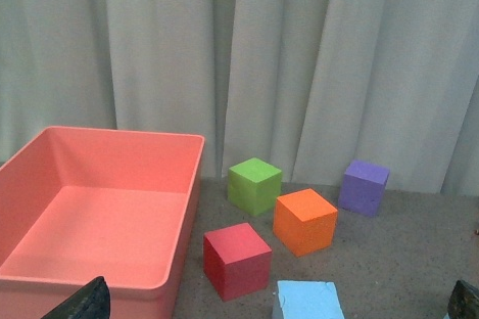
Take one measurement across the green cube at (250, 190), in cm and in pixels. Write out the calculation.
True size ≈ 8.3 cm
Edge pixels: (241, 209), (264, 162)
Size in pixels = √((264 − 241)² + (209 − 162)²) = 52 px
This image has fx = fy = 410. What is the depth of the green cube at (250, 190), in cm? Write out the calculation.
Distance from the camera = focal length × true size / size in pixels = 410 × 8.3 / 52 = 65.4 cm
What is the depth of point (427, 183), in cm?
71.8
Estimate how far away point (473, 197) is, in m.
0.723
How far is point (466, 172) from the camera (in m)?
0.717
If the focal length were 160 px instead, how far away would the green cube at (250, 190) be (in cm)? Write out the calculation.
Distance from the camera = focal length × true size / size in pixels = 160 × 8.3 / 52 = 25.5 cm
